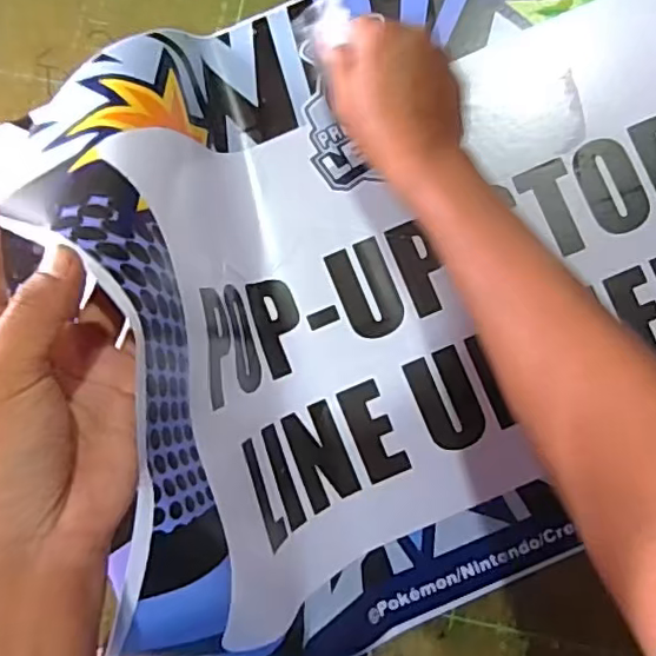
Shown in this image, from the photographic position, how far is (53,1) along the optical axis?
19.87 inches

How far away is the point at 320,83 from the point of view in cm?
46.6

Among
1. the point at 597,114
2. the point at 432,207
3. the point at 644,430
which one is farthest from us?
the point at 597,114

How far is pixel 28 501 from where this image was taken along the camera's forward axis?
247mm

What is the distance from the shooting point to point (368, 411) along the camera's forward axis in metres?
0.457

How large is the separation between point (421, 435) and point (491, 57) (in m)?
0.268

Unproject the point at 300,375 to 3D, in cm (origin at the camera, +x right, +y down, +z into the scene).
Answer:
(-1.5, 3.0, 45.8)

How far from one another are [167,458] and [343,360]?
0.570 feet

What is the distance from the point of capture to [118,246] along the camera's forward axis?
303mm

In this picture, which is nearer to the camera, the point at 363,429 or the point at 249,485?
the point at 249,485

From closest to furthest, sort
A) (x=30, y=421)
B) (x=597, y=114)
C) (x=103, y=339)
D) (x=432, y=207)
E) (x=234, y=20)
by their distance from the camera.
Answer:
(x=30, y=421), (x=103, y=339), (x=432, y=207), (x=597, y=114), (x=234, y=20)

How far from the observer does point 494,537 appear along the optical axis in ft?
1.441

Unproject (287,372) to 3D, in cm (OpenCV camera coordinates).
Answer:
(-2.4, 2.8, 45.5)

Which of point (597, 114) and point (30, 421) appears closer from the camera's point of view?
point (30, 421)

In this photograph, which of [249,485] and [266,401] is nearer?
[249,485]

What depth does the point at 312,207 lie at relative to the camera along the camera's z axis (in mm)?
463

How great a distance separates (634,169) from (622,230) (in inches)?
1.68

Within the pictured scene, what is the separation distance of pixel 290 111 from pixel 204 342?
0.199m

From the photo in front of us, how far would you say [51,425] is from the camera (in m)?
0.247

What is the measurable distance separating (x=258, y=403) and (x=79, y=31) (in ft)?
1.009

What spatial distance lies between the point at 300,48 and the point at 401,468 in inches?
11.87

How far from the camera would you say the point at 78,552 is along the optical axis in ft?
0.860

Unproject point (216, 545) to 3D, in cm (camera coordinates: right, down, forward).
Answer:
(-5.1, 10.3, 33.6)
